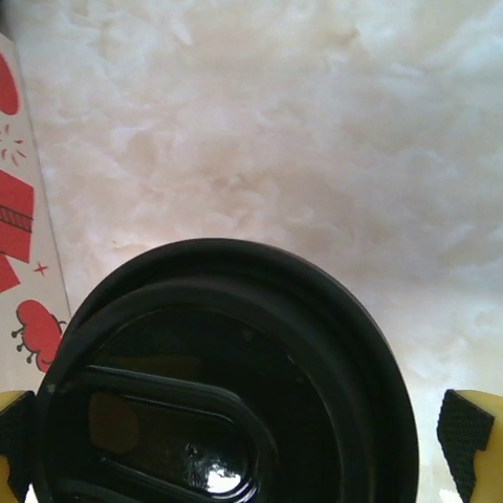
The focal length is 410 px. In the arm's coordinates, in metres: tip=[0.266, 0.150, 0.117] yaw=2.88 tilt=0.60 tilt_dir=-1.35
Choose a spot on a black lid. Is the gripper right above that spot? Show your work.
Black lid: pixel (219, 372)
Spot straight below the gripper: (241, 411)
Offset right in the picture: about -0.003 m
Offset up in the picture: about 0.011 m
Picture right, in the arm's axes = (cos(yaw), sin(yaw)) = (cos(2.88), sin(2.88)) = (-0.966, 0.259)
Picture up, in the arm's axes = (-sin(yaw), cos(yaw)) = (-0.259, -0.966)
Move = offset right * picture right + offset up * picture up = -0.003 * (-0.966, 0.259) + 0.011 * (-0.259, -0.966) = (0.000, -0.011) m
Goal = tip + move = (0.266, 0.150) + (0.000, -0.011) = (0.266, 0.139) m
Distance to move = sqrt(0.000^2 + (-0.011)^2) = 0.011 m
Lined up (within 0.02 m)? 0.011 < 0.02, so yes
